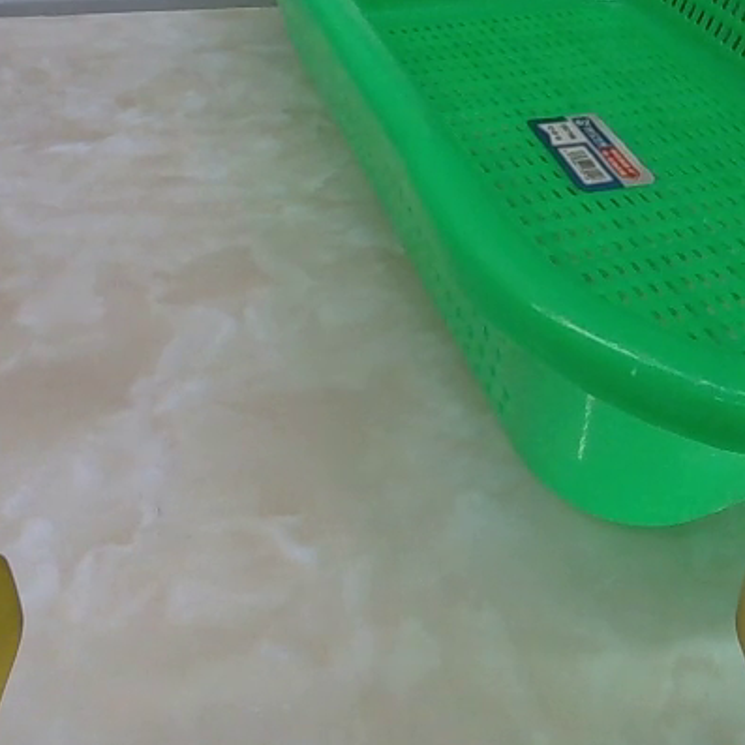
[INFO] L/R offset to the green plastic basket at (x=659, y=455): Right 0.057 metres.
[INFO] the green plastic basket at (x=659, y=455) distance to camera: 0.150 metres.
